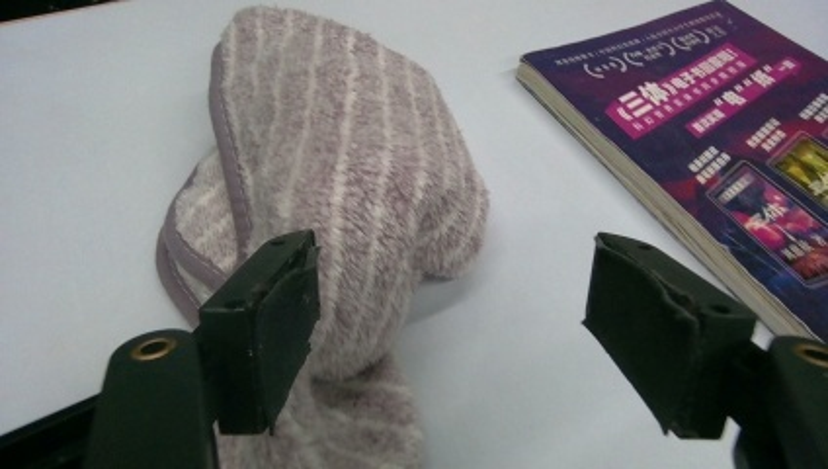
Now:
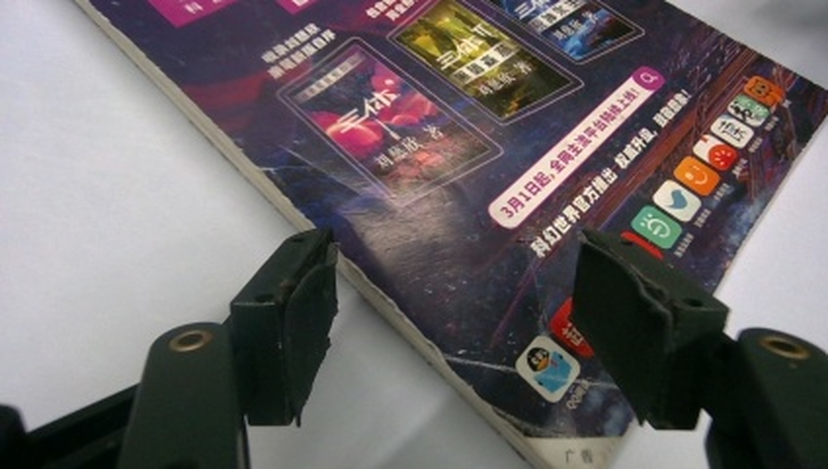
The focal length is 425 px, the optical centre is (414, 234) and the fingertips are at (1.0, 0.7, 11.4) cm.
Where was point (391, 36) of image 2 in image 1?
[770, 163]
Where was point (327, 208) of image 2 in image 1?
[763, 278]
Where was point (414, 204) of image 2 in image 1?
[819, 288]
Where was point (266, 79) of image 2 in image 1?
[696, 183]
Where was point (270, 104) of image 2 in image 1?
[705, 201]
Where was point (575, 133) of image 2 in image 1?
out of view
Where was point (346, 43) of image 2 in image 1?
[739, 164]
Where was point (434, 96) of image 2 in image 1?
[813, 214]
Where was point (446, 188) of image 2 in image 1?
out of view
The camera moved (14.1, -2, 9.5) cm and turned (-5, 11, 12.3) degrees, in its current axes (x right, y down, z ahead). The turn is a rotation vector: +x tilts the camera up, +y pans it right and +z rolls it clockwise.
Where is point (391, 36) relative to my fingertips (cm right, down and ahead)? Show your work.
Same point in image 1: (770, 163)
Lens distortion: small
With the camera's turn undone = (770, 163) rotated by (5, -11, -12.3) degrees = (632, 76)
Parallax in x = 632 − 391 = 241 px
Pixels from centre = 632 − 414 = 218 px
Depth = (focal length × move right − pixels from centre × move ahead) / parallax = (425 × 14.1 − 218 × 9.5) / 241 = (5992.5 − 2071) / 241 = 3921.5 / 241 = 16.3 cm
Right of the camera = (x − centre x) × depth / focal length = (391 − 414) × 16.3 / 425 = -0.9 cm
Down from the camera = (y − centre y) × depth / focal length = (36 − 234) × 16.3 / 425 = -7.6 cm
Offset = (right, down, depth) − fingertips = (-0.9, -7.6, 16.3) − (1.0, 0.7, 11.4) = (-1.9, -8.3, 4.9) cm
Between the fingers? no
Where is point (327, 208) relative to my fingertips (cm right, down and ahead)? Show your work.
Same point in image 1: (763, 278)
Lens distortion: small
With the camera's turn undone = (763, 278) rotated by (5, -11, -12.3) degrees = (642, 180)
Parallax in x = 642 − 327 = 315 px
Pixels from centre = 642 − 414 = 228 px
Depth = (focal length × move right − pixels from centre × move ahead) / parallax = (425 × 14.1 − 228 × 9.5) / 315 = (5992.5 − 2166) / 315 = 3826.5 / 315 = 12.1 cm
Right of the camera = (x − centre x) × depth / focal length = (327 − 414) × 12.1 / 425 = -2.5 cm
Down from the camera = (y − centre y) × depth / focal length = (208 − 234) × 12.1 / 425 = -0.7 cm
Offset = (right, down, depth) − fingertips = (-2.5, -0.7, 12.1) − (1.0, 0.7, 11.4) = (-3.5, -1.4, 0.7) cm
Between the fingers? maybe
